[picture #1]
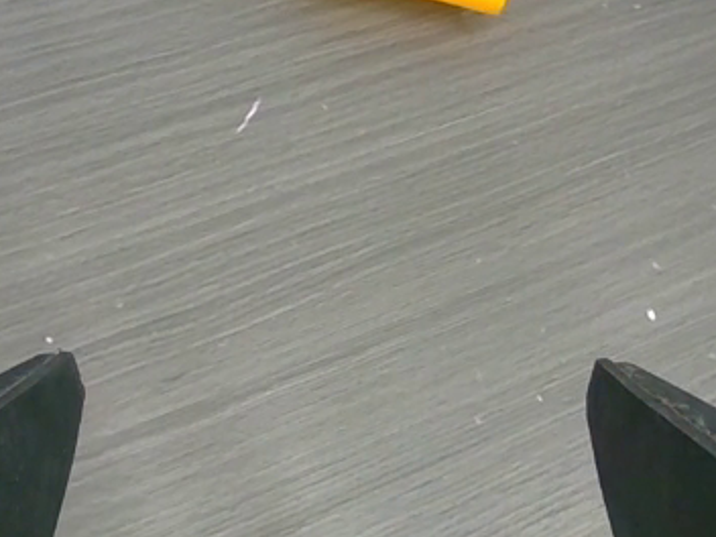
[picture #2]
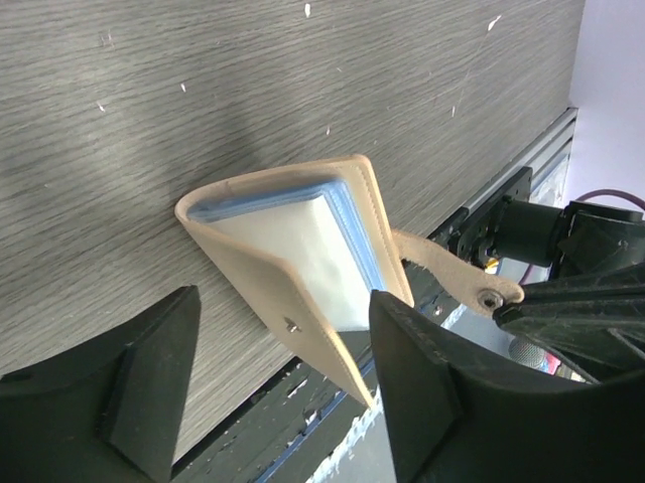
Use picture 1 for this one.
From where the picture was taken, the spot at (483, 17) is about 52.6 centimetres away.
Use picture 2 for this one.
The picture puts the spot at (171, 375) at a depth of 11.2 centimetres.
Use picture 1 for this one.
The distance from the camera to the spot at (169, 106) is 47.3 centimetres.
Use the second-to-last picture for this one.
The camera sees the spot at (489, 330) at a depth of 44.8 centimetres.
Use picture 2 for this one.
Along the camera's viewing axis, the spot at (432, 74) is 31.8 centimetres out.
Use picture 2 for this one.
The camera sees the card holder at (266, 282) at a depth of 16.9 centimetres.
